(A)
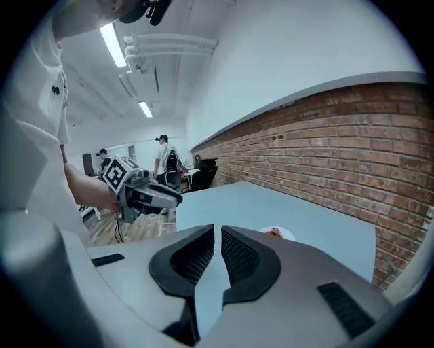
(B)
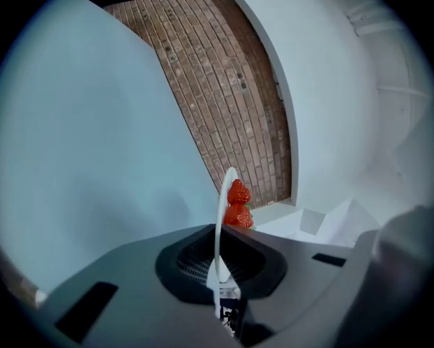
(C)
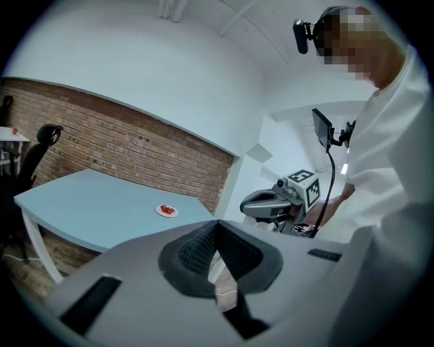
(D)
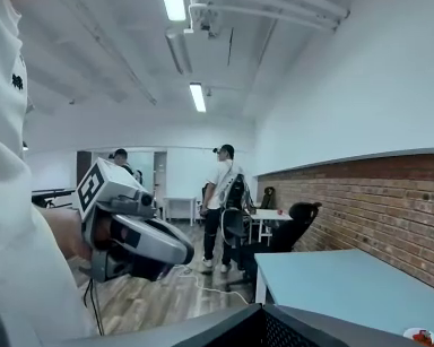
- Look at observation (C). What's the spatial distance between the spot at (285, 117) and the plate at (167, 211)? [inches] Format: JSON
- {"value_in": 65.9}
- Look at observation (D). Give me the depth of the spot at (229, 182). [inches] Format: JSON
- {"value_in": 78.0}
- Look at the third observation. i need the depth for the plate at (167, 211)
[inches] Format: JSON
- {"value_in": 23.7}
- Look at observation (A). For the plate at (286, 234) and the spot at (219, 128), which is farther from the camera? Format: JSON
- {"value": "spot at (219, 128)"}
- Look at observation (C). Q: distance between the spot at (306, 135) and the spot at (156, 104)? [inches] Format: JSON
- {"value_in": 140.4}
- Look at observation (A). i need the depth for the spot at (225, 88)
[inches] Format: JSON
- {"value_in": 38.3}
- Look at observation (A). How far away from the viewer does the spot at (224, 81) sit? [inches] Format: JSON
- {"value_in": 37.4}
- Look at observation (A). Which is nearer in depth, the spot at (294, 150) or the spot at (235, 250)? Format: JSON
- {"value": "spot at (235, 250)"}
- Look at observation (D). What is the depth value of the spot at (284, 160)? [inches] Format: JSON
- {"value_in": 89.8}
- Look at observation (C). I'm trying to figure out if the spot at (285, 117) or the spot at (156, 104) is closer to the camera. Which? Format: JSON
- {"value": "spot at (156, 104)"}
